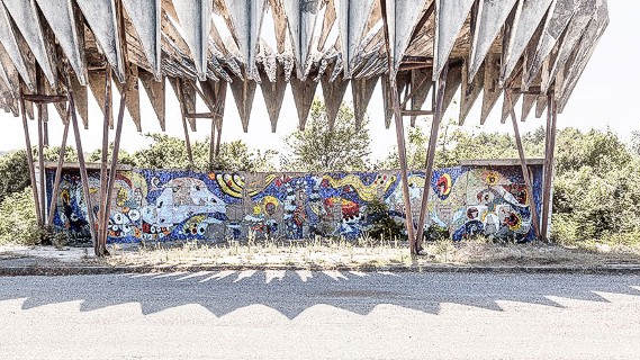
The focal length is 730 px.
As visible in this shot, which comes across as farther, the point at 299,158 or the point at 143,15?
the point at 299,158

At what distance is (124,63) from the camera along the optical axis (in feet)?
51.8

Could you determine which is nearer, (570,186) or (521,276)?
(521,276)

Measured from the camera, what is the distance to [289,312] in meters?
10.1

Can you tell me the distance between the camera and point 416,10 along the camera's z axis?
1524 centimetres

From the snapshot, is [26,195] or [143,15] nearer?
[143,15]

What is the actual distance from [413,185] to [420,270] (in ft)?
40.5

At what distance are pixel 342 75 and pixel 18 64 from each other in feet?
36.4

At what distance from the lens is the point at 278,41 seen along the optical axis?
22058 mm

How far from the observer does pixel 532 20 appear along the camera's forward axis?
16.8 m

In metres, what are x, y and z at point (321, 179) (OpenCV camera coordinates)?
(0.03, -0.04, 27.59)

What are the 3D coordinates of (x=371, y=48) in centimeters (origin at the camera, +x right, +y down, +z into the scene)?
(159, -404, 2227)

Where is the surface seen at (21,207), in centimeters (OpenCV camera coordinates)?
(-1264, 118, 3039)

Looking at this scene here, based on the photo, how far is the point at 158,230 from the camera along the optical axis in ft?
85.6

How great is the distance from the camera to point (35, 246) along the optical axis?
22.0 meters

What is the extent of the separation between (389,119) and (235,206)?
6.50 metres

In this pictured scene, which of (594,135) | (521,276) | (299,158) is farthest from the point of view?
(299,158)

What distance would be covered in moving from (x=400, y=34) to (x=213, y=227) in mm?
13640

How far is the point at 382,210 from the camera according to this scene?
2712cm

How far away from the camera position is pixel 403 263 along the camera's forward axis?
51.9ft

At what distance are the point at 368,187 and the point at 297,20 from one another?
43.0ft

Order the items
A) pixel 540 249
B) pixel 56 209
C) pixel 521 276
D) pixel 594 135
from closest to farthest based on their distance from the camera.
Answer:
pixel 521 276, pixel 540 249, pixel 56 209, pixel 594 135

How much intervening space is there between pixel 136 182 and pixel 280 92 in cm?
612
